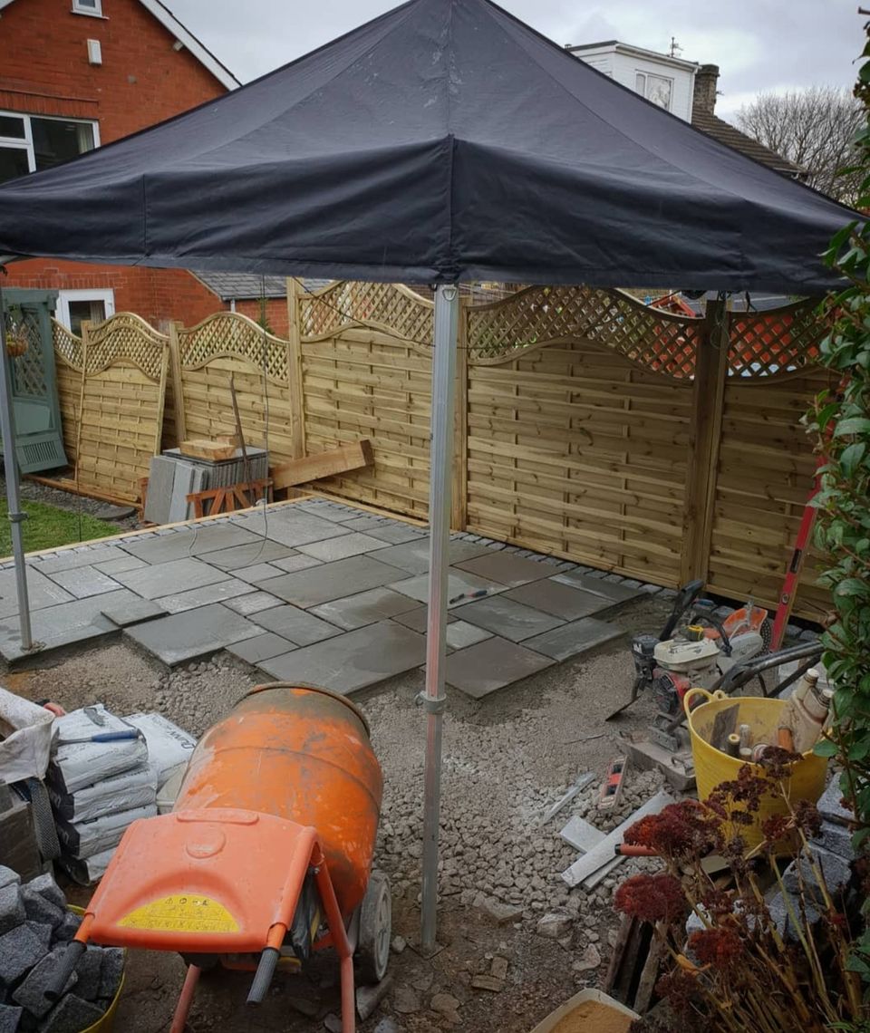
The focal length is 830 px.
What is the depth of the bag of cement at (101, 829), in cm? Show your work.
Endpoints: (58, 836), (156, 814)
True size ≈ 35.5 cm
Size in the image = √((156 - 58)² + (836 - 814)²) = 100 px
Distance = focal length · true size / size in the image = 830 · 35.5 / 100 = 294.6 cm
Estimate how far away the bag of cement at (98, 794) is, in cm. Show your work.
Endpoints: (55, 811), (157, 783)
True size ≈ 38.2 cm
Size in the image = √((157 - 55)² + (811 - 783)²) = 106 px
Distance = focal length · true size / size in the image = 830 · 38.2 / 106 = 299.1 cm
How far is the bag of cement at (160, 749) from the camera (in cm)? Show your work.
Endpoints: (129, 715), (165, 783)
True size ≈ 31.5 cm
Size in the image = √((165 - 129)² + (783 - 715)²) = 77 px
Distance = focal length · true size / size in the image = 830 · 31.5 / 77 = 339.5 cm
